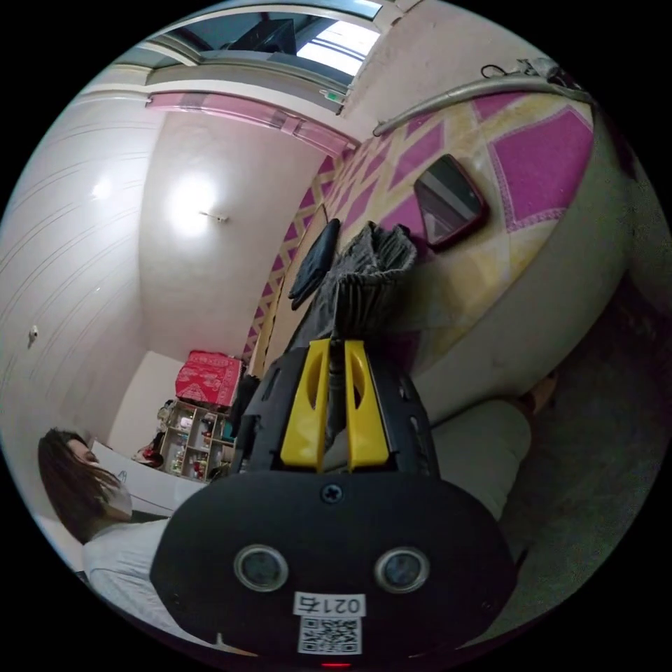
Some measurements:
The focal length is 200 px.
Does the spot at column 294, row 208 appear closer to the camera than the spot at column 318, row 247 in this picture? Reply YES or NO. Answer: NO.
What's nearer the camera in this picture, the spot at column 243, row 397 or the spot at column 220, row 264? Answer: The spot at column 243, row 397.
Which is closer: the spot at column 197, row 292, the spot at column 445, row 334? Answer: The spot at column 445, row 334.
Length of the straight line joining the spot at column 256, row 281 and the spot at column 294, row 208? Answer: 3.5 feet.
